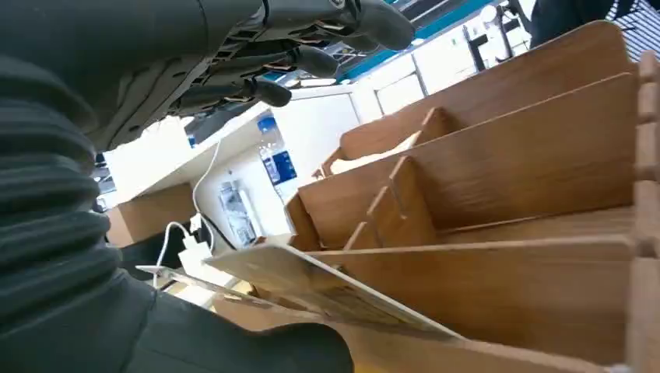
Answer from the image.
> In this picture, how far from the camera is the spot at (359, 141), in cm?
26.2
> How far into the scene is the spot at (351, 148), counting from the camera, in cm?
26.9
> If I drew a straight line from the spot at (351, 148) to the spot at (359, 141), how long would it be, in cm?
1.0
